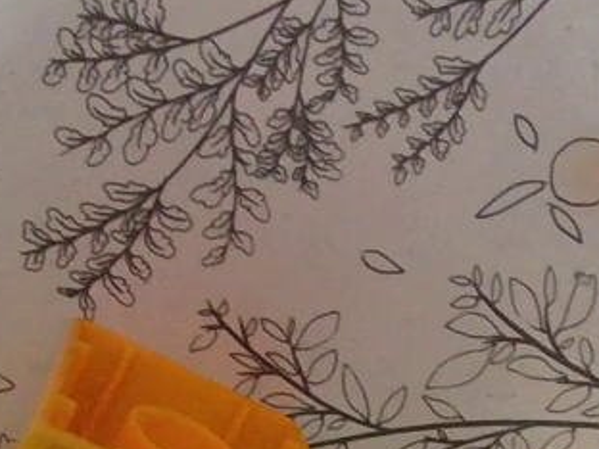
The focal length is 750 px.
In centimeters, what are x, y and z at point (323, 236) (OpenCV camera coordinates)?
(0.3, 0.2, 9.3)

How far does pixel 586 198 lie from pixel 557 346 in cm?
1.9

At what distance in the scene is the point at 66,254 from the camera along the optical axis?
87 mm

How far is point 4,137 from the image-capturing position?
84mm

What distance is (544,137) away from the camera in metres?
0.096

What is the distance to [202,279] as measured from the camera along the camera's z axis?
0.298 ft

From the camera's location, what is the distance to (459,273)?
9.7cm

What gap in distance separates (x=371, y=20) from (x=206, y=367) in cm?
4.7

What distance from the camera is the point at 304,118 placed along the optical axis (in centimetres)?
9.0

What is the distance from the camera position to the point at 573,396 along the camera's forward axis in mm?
103

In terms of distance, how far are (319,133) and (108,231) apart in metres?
0.028

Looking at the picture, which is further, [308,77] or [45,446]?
[308,77]

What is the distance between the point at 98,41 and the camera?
8.4cm

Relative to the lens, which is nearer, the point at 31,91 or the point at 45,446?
the point at 45,446

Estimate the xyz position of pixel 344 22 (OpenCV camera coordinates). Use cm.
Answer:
(0.5, -2.4, 8.9)

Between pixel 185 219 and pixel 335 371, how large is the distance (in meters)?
0.027

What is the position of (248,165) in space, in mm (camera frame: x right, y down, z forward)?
(-6, -7, 90)

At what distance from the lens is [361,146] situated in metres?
0.092
